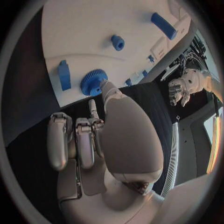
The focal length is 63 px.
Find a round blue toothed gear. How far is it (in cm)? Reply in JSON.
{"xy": [93, 81], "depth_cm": 10.9}
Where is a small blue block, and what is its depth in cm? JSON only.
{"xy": [64, 74], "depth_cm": 5.1}
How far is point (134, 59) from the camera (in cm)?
13.0
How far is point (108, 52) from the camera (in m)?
0.07
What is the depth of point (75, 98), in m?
0.14
